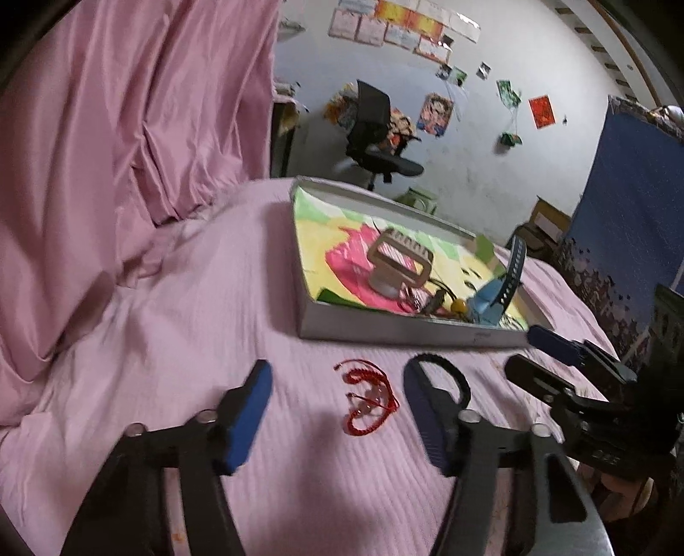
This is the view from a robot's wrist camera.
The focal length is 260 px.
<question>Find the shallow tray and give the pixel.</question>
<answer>(385, 331)</answer>
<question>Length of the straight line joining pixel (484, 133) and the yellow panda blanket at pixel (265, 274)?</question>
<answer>No yellow panda blanket in view, so I can't say.</answer>
